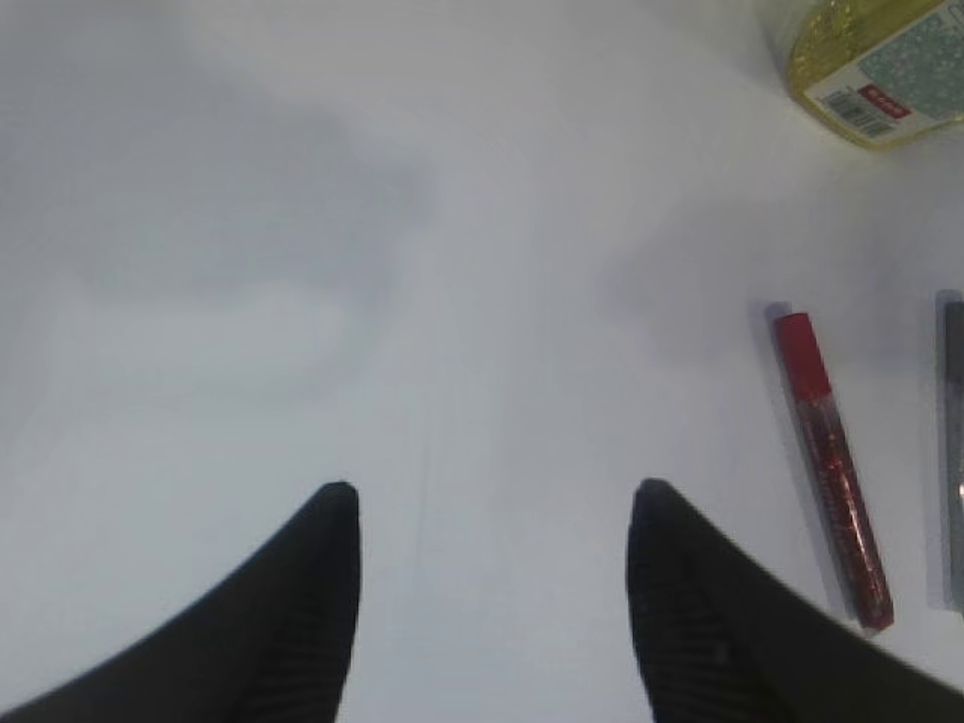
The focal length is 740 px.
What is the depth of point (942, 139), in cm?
30.5
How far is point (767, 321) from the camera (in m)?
0.295
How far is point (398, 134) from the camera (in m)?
0.279
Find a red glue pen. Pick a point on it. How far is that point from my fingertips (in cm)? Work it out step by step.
Where the fingertips would meet: pixel (496, 532), depth ≈ 12.0 cm
Red glue pen: pixel (830, 461), depth ≈ 28.5 cm
Ahead = object depth - fingertip depth = 28.5 - 12.0 = 16.5 cm
Right of the fingertips ≈ 13.0 cm
Down from the fingertips ≈ 1.6 cm
Straight-line distance = √(ahead² + right² + down²) = √(16.5² + 13.0² + 1.6²) = 21.1 cm
